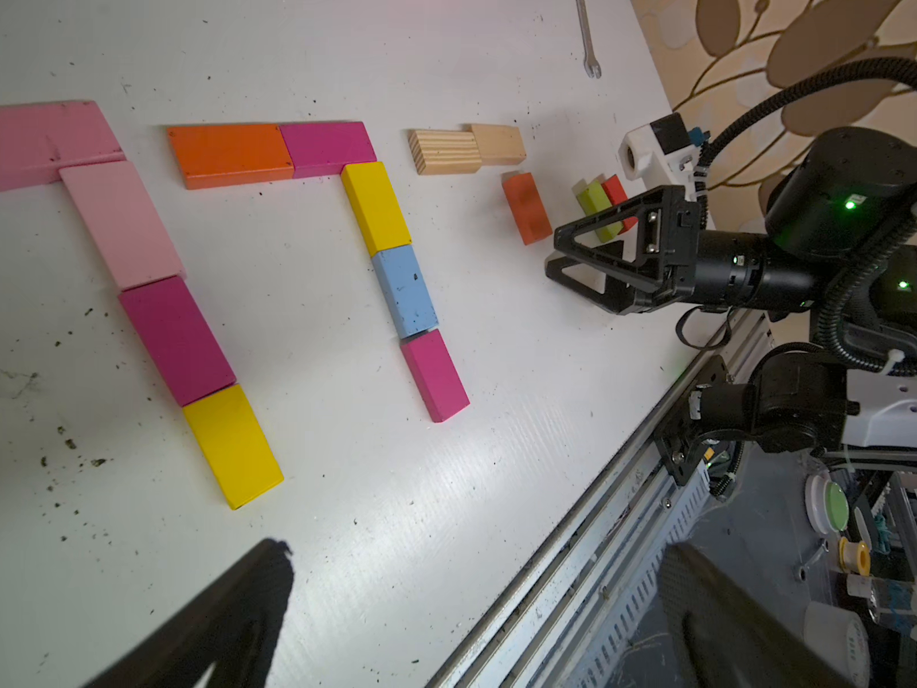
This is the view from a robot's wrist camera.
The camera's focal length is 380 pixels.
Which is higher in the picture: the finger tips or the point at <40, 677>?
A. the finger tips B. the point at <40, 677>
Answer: A
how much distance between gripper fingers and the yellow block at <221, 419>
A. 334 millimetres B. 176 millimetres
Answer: B
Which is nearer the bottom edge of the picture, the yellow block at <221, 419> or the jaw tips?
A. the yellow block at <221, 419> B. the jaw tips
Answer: B
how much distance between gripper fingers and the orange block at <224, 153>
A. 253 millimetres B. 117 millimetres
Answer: A
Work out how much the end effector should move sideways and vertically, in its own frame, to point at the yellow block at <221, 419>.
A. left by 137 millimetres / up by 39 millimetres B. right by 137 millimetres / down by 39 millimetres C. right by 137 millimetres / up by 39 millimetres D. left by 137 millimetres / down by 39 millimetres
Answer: D
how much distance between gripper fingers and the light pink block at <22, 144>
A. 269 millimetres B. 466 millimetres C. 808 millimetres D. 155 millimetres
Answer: A
